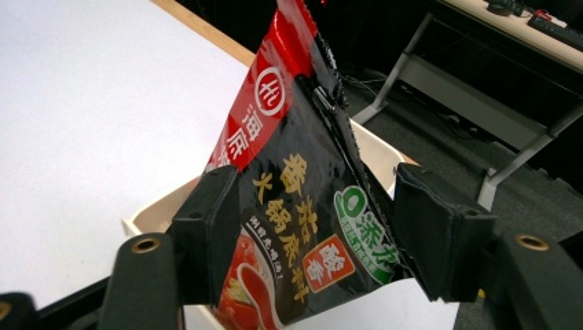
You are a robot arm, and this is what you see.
- whats closer to the camera the point at x=487, y=256 or the point at x=231, y=15
= point at x=487, y=256
- Point to a packet, then give the depth in m. Answer "NOT_FOUND" if you can't see it.
= x=296, y=172, 0.157 metres
